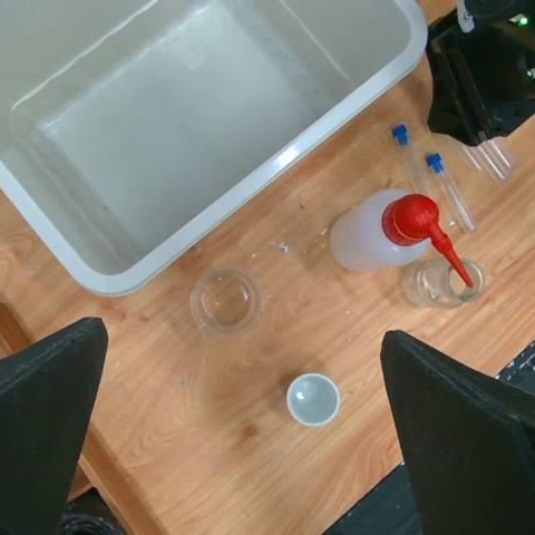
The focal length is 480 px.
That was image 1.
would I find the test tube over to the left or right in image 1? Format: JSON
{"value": "right"}
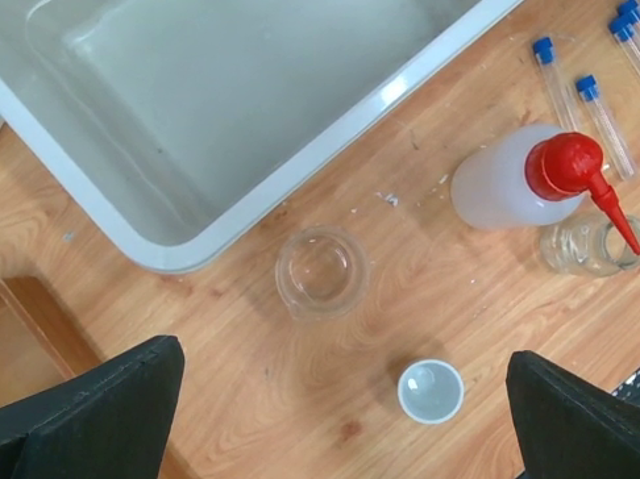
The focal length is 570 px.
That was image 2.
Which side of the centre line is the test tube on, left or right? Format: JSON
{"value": "right"}
